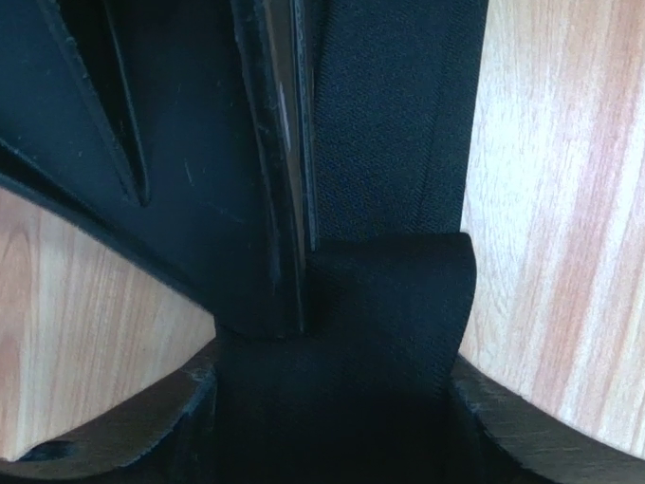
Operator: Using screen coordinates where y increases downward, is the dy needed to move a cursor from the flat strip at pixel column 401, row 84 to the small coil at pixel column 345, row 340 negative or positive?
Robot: positive
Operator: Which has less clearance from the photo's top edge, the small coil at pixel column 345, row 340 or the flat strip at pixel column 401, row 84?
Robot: the flat strip
